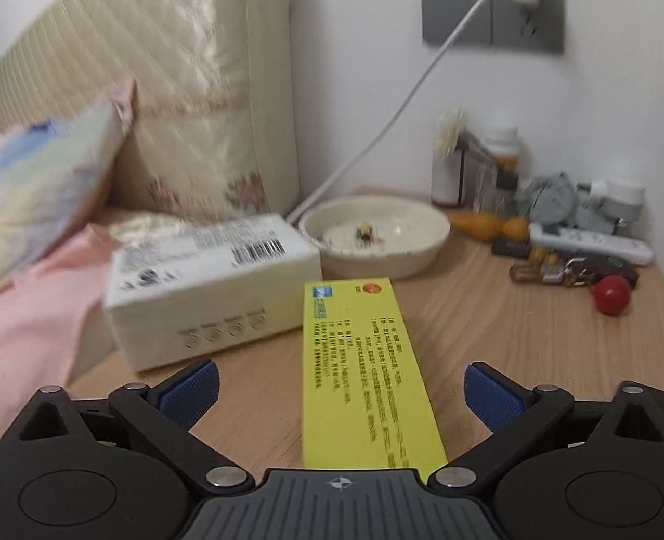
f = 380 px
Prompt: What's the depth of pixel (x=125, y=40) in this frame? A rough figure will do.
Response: 47 centimeters.

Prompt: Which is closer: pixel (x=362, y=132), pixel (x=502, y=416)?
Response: Pixel (x=502, y=416).

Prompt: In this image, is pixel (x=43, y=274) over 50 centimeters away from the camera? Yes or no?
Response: No.

